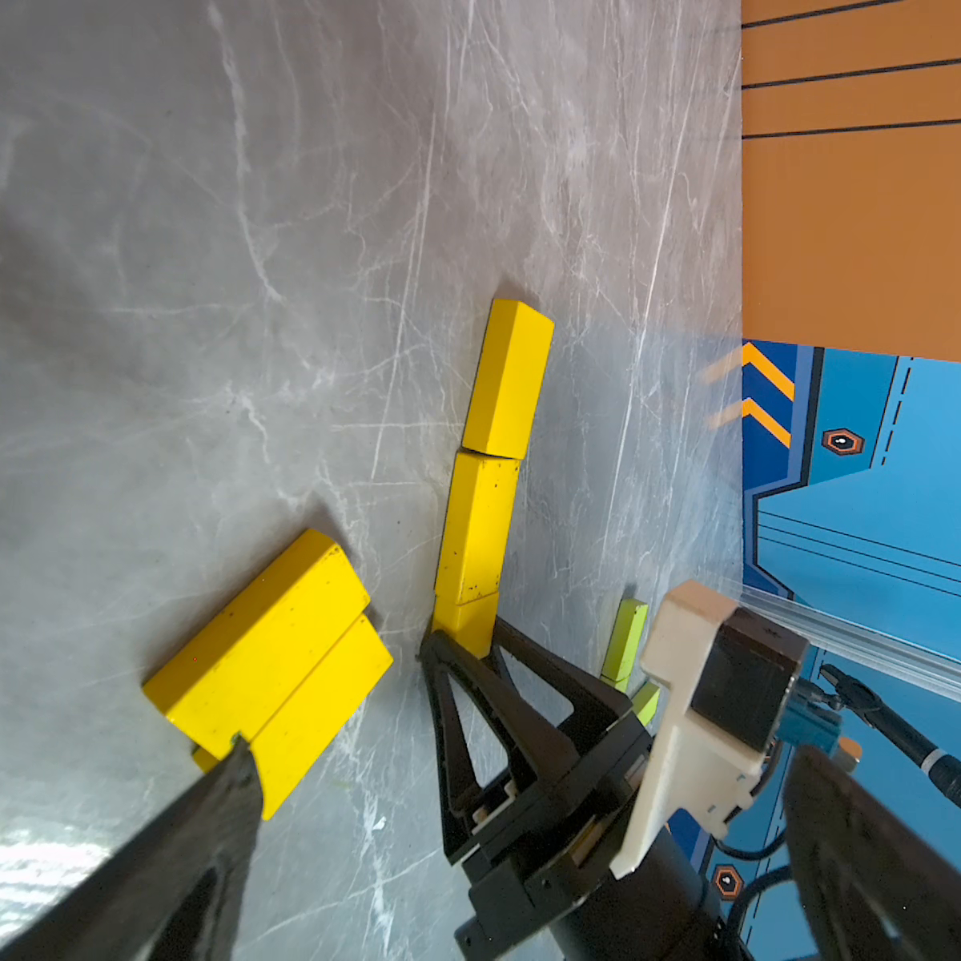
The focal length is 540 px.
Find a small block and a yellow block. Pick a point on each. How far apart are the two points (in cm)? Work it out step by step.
Small block: at (483, 492), depth ≈ 22.6 cm
Yellow block: at (515, 351), depth ≈ 22.3 cm
Difference across the image ≈ 5.6 cm
Depth difference = 22.6 − 22.3 = 0.3 cm
Distance = √(difference across the image² + depth difference²) = √(5.6² + 0.3²) = 5.6 cm
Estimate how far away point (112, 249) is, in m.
0.118
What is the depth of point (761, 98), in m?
0.412
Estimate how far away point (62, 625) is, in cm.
12.5
